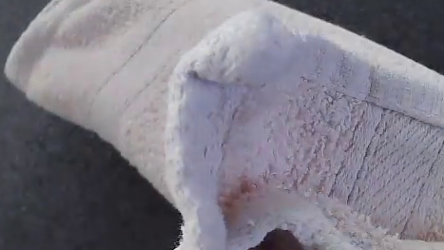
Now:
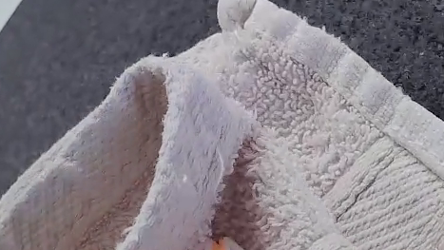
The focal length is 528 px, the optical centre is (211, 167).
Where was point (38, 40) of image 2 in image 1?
out of view
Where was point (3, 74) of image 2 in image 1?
out of view
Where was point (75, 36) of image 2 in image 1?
out of view
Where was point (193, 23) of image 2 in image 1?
out of view
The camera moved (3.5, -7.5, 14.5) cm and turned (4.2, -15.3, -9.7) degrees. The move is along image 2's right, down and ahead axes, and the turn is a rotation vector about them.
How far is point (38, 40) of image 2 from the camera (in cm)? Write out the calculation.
Same point in image 1: out of view, so can't triangulate
Depth ~ 28.8 cm
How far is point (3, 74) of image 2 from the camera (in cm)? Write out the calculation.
Same point in image 1: out of view, so can't triangulate
Depth ~ 30.9 cm
